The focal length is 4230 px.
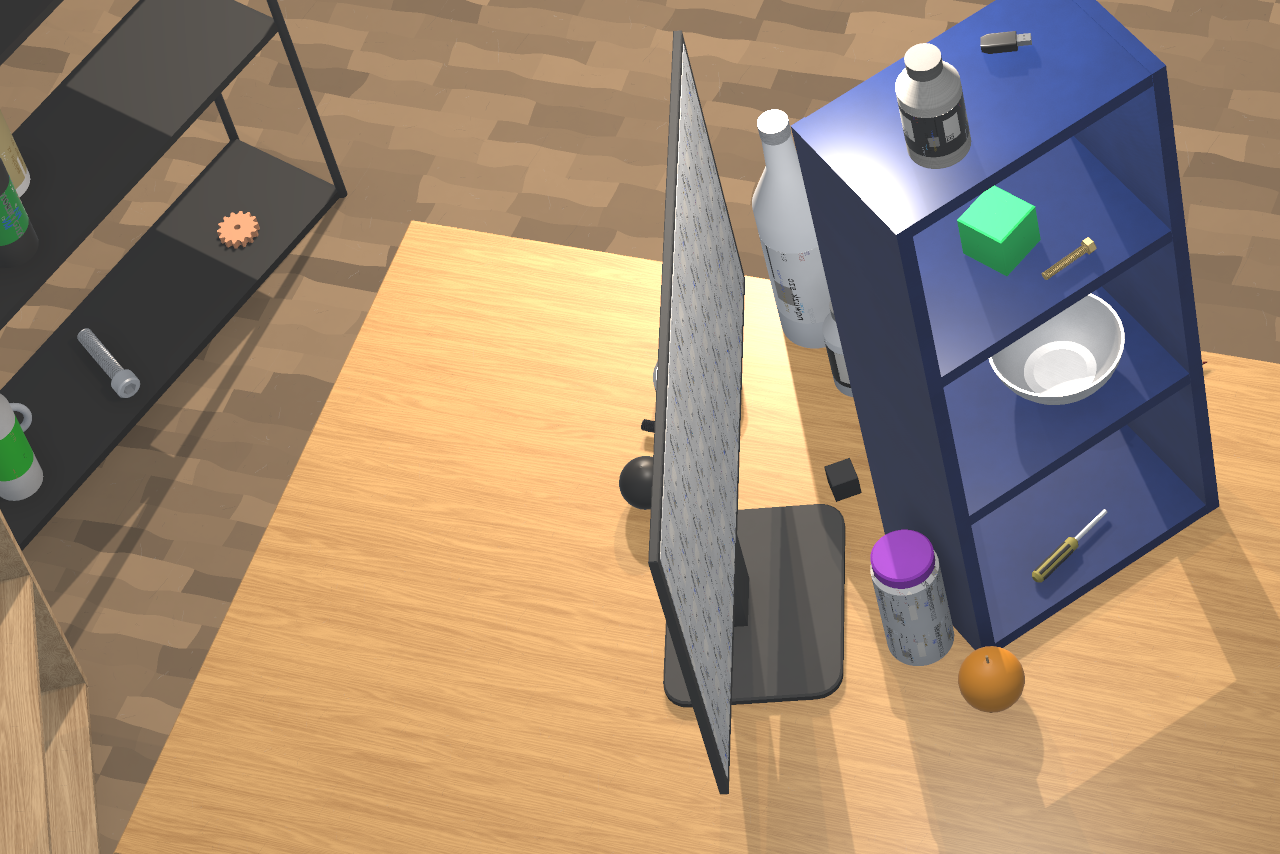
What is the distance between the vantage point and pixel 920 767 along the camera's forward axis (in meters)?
3.87

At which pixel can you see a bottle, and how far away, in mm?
[789,236], 4045 mm

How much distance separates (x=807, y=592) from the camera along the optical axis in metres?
4.00

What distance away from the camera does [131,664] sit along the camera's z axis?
16.089ft

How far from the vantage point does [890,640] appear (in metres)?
3.92

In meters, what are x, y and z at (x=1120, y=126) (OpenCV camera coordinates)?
(0.411, -0.257, 3.618)

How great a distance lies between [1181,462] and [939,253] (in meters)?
0.42

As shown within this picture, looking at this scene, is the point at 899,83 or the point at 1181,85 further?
the point at 1181,85

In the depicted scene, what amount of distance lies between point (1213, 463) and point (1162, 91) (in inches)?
20.93

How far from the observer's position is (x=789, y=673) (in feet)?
12.95

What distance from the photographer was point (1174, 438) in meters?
3.94

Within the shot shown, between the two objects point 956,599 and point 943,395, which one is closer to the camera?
point 943,395

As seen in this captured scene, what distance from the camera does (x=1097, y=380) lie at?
376.5 cm

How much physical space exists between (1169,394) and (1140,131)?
1.062ft

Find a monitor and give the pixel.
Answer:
(705, 550)

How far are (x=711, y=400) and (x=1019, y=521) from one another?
1.222 feet

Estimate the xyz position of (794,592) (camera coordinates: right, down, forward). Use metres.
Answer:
(0.146, 0.157, 4.000)

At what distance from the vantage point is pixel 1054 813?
381.5cm

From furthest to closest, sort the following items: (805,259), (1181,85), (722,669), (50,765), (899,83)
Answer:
(1181,85), (50,765), (805,259), (722,669), (899,83)
